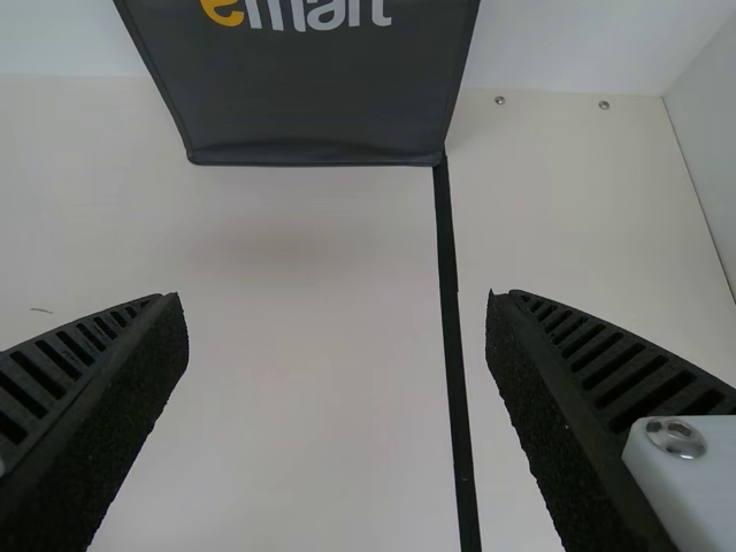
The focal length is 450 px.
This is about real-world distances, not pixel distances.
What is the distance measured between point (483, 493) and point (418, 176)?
1.115 feet

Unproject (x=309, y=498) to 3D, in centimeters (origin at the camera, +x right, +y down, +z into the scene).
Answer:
(-5.0, 19.0, 38.3)

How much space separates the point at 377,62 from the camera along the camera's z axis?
1.307 ft

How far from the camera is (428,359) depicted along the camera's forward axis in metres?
0.439

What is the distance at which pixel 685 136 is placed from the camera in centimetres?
56.1

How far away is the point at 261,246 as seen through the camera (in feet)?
1.584

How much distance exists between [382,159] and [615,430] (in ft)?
1.581

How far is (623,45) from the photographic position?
1.762ft

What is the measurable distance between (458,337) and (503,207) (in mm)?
169

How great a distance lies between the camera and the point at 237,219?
496 mm

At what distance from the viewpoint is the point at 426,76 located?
419 millimetres

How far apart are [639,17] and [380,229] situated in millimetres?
382

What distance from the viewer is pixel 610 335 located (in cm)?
8.7

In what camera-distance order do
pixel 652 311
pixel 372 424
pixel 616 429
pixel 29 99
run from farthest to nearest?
pixel 29 99, pixel 652 311, pixel 372 424, pixel 616 429

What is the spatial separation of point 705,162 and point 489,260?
0.298 meters

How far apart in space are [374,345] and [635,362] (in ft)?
1.208

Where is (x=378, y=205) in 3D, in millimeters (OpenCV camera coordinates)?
(11, -79, 512)

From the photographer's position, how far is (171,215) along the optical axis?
49.5 cm

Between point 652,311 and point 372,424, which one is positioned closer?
point 372,424

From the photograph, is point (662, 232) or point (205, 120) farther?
point (662, 232)

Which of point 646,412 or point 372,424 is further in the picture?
point 372,424

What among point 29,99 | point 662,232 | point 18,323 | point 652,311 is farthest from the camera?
point 29,99

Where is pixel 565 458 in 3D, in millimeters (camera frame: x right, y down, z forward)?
(32, 30, 74)
